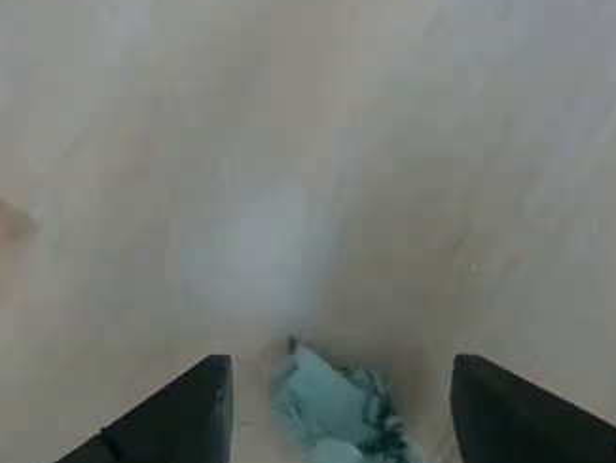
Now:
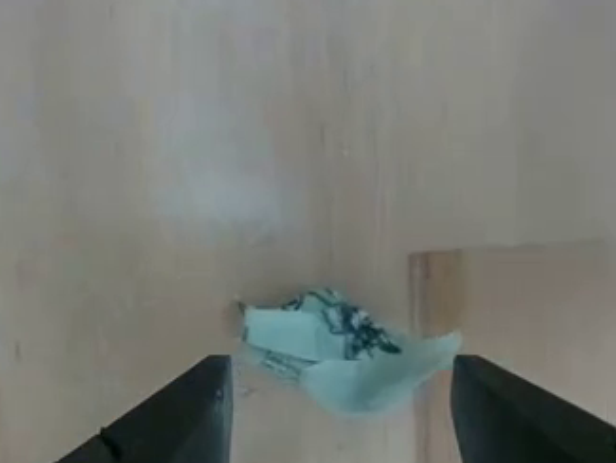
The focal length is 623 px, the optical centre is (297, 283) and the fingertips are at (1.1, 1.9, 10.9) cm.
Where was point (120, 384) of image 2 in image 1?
[126, 346]
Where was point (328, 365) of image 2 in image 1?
[342, 447]
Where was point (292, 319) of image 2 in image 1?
[337, 384]
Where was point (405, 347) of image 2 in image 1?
out of view
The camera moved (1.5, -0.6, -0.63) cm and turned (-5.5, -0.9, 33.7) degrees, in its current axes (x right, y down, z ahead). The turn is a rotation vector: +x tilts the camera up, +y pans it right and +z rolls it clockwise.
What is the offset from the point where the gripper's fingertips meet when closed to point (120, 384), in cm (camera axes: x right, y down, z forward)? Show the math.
Match in image 1: (126, 346)
Lens distortion: small
Without the rotation = (126, 346) rotated by (5.5, 0.9, -33.7) degrees = (184, 369)
Shift in x = 184 - 120 = 64 px
Pixels from centre = 184 - 297 = -113 px
Depth = (focal length × move right - pixels from centre × move ahead) / shift = (623 × 1.5 - (-113) × (-0.63)) / 64 = (934.5 - 71.19) / 64 = 863.31 / 64 = 13.5 cm
Right of the camera = (x - centre x) × depth / focal length = (120 - 297) × 13.5 / 623 = -3.8 cm
Down from the camera = (y - centre y) × depth / focal length = (384 - 283) × 13.5 / 623 = 2.2 cm
From the fingertips = (right, down, depth) - fingertips = (-3.8, 2.2, 13.5) - (1.1, 1.9, 10.9) = (-4.9, 0.3, 2.6) cm
Is that point where the fingertips would close? no
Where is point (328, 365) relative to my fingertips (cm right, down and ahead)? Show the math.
Match in image 1: (342, 447)
Lens distortion: small
Without the rotation = (342, 447) rotated by (5.5, 0.9, -33.7) degrees = (416, 334)
Shift in x = 416 - 328 = 88 px
Pixels from centre = 416 - 297 = 119 px
Depth = (focal length × move right - pixels from centre × move ahead) / shift = (623 × 1.5 - 119 × (-0.63)) / 88 = (934.5 - (-74.97)) / 88 = 1009.47 / 88 = 11.5 cm
Right of the camera = (x - centre x) × depth / focal length = (328 - 297) × 11.5 / 623 = 0.6 cm
Down from the camera = (y - centre y) × depth / focal length = (365 - 283) × 11.5 / 623 = 1.5 cm
From the fingertips = (right, down, depth) - fingertips = (0.6, 1.5, 11.5) - (1.1, 1.9, 10.9) = (-0.5, -0.4, 0.6) cm
Is that point where the fingertips would close? maybe
